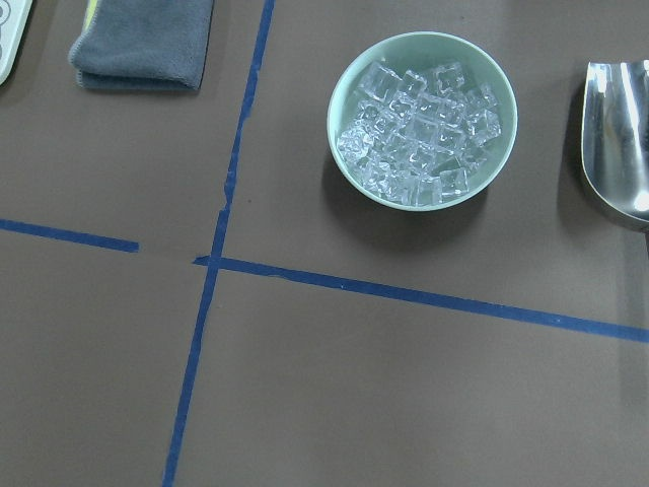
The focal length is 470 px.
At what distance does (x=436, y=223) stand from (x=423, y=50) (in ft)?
0.447

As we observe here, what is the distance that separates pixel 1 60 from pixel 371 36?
1.191ft

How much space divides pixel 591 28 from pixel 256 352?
39.0cm

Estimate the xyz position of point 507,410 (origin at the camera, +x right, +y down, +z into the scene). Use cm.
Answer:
(14.0, 12.9, 36.0)

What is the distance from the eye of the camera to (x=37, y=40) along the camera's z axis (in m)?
0.464

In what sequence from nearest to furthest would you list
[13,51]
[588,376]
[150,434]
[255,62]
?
[588,376]
[150,434]
[255,62]
[13,51]

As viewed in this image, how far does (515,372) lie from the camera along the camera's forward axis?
0.363 m

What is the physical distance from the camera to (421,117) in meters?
0.363

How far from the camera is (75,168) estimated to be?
438 millimetres

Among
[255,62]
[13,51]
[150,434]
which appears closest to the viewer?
[150,434]

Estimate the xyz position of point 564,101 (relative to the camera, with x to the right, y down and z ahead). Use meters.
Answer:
(0.197, -0.115, 0.386)

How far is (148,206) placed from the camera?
0.423 metres

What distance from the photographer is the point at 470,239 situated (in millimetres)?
381

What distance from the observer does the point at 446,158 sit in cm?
35.4

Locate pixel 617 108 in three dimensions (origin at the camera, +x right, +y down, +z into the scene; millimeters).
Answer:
(224, -103, 360)

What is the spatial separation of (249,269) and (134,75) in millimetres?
205

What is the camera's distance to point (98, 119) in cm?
44.2

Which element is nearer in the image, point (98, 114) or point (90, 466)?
point (90, 466)

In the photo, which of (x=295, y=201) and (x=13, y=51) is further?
(x=13, y=51)

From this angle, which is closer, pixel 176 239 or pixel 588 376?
pixel 588 376

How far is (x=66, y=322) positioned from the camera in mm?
419

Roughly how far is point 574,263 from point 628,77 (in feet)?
0.500

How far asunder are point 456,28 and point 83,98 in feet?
1.151
